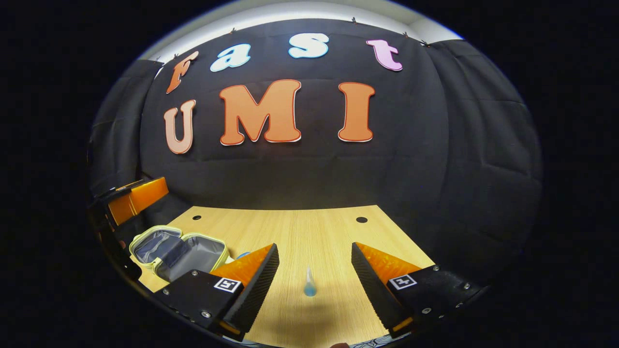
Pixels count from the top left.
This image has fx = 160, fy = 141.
Q1. Work out which of the surface at [345, 255] and the square black-and-white marker tag seen at [405, 281] is closer to the camera.
A1. the square black-and-white marker tag seen at [405, 281]

Q2. How far does the surface at [312, 166] lie from the point of view of this shot (cm)? Round it.
A2. 69 cm

Q3. Checking: how far is the surface at [252, 166] from my camera right now (cm)? Round it.
A3. 67 cm

Q4. nearer the camera? the surface at [253, 275] or the surface at [398, 108]
A4. the surface at [253, 275]

Q5. Depth of the surface at [321, 263] from the viewer (cm)? Round it.
A5. 40 cm

Q6. How far is the surface at [247, 116] from where the picture was taken (cm)? Round it.
A6. 58 cm

Q7. Measure the square black-and-white marker tag seen at [405, 281] to the surface at [398, 108], straight line. Measure in cm. Round it.
A7. 79 cm

